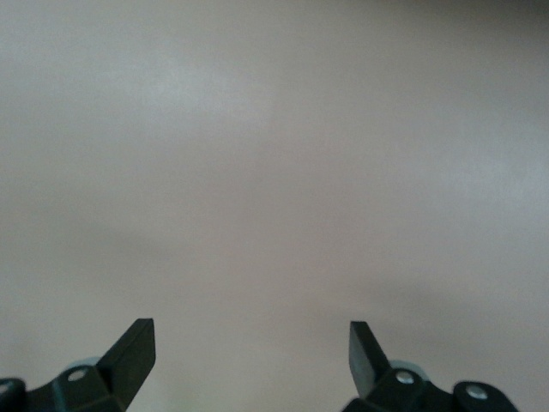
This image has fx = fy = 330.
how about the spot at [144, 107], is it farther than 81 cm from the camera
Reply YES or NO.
NO

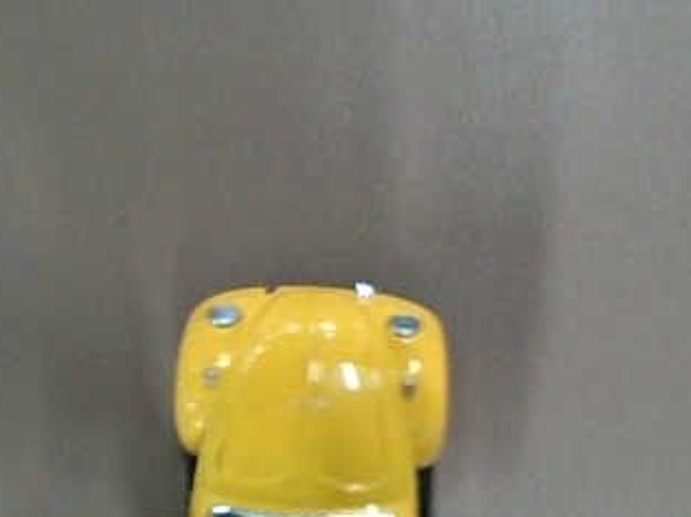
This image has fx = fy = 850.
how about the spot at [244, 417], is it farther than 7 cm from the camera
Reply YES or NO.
YES

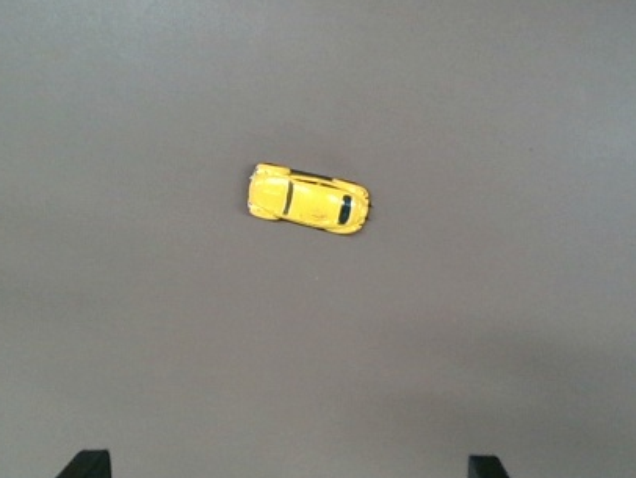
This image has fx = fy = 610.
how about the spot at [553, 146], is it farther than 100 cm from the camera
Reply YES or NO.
NO

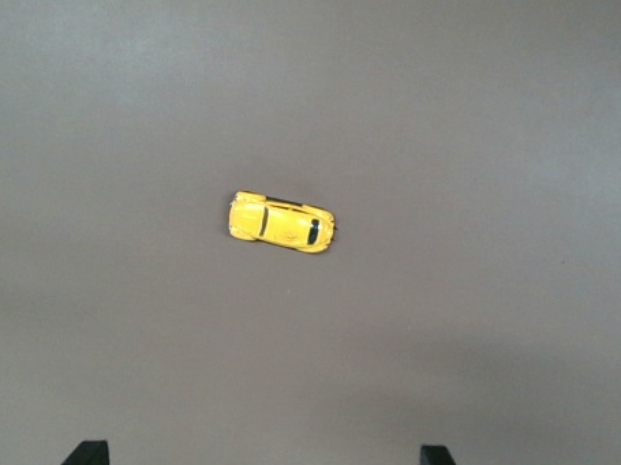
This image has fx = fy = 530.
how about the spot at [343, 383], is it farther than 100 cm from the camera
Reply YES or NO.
NO

